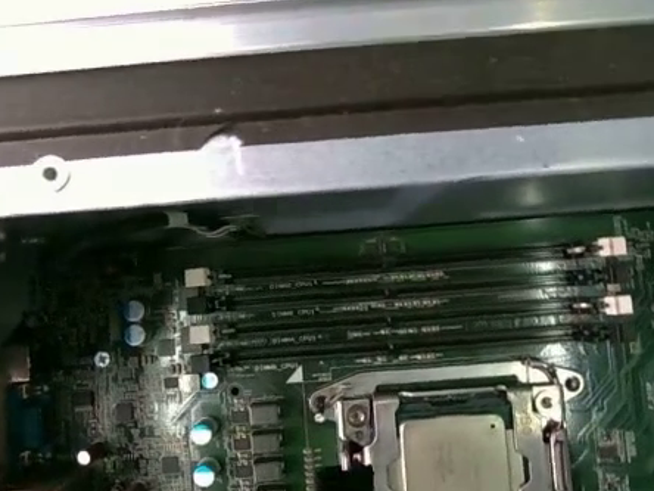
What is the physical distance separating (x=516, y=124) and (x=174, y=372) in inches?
6.92

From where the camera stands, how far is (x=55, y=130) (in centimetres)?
7.5

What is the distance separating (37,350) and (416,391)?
0.456 ft

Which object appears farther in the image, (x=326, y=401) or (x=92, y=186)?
(x=326, y=401)

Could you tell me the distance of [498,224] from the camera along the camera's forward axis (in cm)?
22.0

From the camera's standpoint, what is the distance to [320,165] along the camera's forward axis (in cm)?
7.6

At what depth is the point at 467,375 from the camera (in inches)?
8.65

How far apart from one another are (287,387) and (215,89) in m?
0.163

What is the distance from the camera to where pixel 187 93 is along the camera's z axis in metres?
0.075

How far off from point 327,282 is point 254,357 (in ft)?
0.130

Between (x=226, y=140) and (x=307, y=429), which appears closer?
(x=226, y=140)

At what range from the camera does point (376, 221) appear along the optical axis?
0.717ft

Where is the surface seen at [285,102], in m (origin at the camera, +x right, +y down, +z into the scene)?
(-0.005, -0.018, 0.075)

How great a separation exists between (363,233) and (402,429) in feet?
0.241

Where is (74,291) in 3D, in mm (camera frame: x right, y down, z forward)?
(-98, 18, 221)

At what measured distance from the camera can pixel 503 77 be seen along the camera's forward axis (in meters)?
0.076

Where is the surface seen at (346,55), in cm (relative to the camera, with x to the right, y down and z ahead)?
(0.2, -2.4, 7.5)

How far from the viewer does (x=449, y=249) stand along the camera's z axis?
0.224 meters

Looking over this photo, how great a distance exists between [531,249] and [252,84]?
172 millimetres

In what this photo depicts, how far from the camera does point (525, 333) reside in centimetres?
22.1

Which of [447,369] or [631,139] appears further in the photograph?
[447,369]
